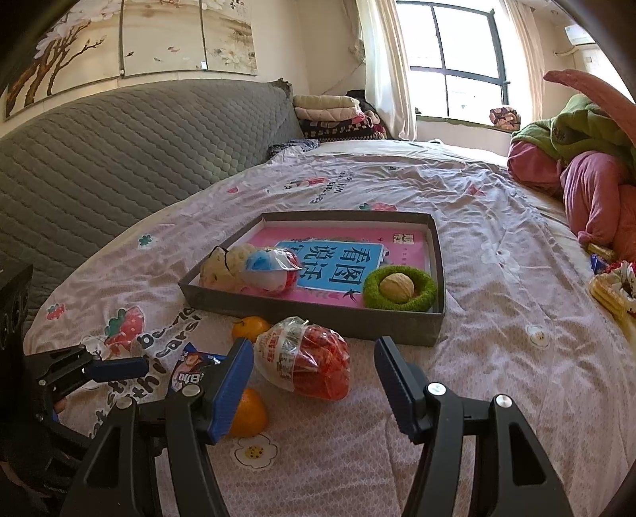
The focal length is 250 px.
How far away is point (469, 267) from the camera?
0.27 meters

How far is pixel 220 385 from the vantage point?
3.14 inches

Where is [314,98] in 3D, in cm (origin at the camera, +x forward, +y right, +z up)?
(155.3, -1.3, 142.8)

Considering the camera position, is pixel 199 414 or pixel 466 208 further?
pixel 466 208

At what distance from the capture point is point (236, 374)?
0.09m

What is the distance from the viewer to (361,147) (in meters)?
1.21

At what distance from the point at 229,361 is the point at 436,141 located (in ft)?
8.62

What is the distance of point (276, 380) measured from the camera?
0.16 meters

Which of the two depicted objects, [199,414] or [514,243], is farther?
[514,243]

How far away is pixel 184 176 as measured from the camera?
0.82m

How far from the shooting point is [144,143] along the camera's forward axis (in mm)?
622

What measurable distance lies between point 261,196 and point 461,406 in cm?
62.2

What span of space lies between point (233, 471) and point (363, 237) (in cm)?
33.8

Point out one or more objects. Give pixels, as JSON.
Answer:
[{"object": "green ring", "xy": [399, 288]}, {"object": "grey quilted headboard", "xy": [119, 158]}]

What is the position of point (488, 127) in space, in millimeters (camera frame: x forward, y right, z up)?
(1815, 1923, 1681)

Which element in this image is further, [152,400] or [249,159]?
[249,159]

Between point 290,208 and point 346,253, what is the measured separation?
0.810 ft

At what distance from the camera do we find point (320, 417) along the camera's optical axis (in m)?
0.15
